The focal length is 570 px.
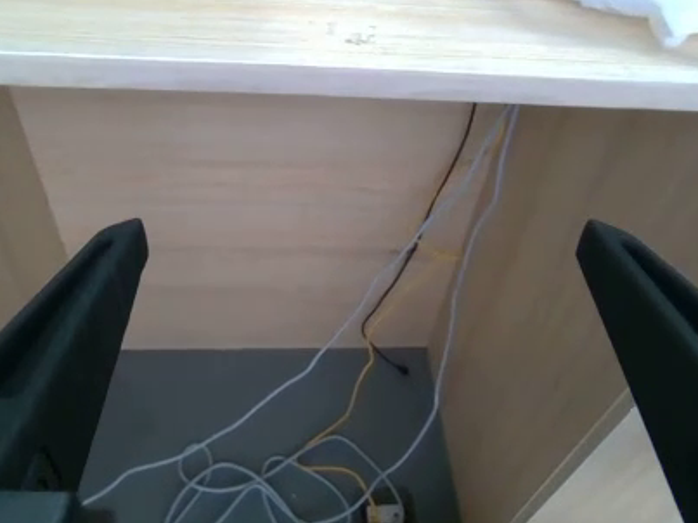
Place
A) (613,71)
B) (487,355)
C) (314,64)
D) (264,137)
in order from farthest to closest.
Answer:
(487,355) → (264,137) → (613,71) → (314,64)

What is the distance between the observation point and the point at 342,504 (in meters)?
1.099

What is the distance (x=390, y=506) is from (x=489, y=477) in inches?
9.03

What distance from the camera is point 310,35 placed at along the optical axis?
313 mm

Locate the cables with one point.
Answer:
(291, 475)

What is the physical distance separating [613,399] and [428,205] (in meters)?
0.480

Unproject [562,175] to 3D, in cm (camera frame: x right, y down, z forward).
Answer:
(27.5, -11.0, 74.1)

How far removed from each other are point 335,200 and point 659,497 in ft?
2.185

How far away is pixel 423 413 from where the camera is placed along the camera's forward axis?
123.3 cm

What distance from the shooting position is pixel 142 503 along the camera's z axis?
41.62 inches

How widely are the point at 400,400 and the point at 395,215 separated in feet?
1.458

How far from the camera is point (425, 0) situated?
0.368 metres

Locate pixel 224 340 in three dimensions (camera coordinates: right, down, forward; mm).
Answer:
(-286, 181, 1277)

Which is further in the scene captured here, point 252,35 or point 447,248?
point 447,248

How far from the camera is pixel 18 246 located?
2.708 feet

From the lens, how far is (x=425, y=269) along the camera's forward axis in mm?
1137

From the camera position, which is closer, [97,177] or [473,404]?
[97,177]

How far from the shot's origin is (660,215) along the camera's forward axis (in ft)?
1.868
